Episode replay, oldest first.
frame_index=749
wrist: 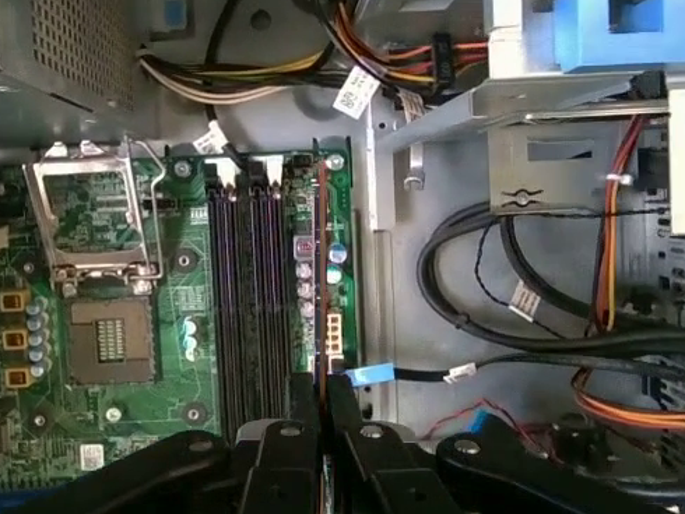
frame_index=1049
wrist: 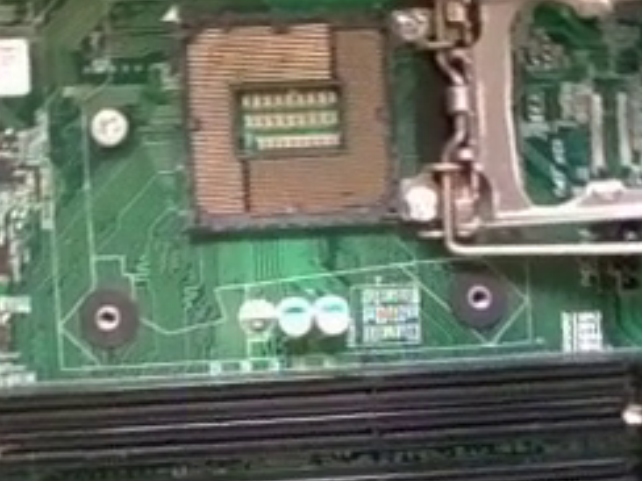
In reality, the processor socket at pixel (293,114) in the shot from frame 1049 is 3.9 cm wide.
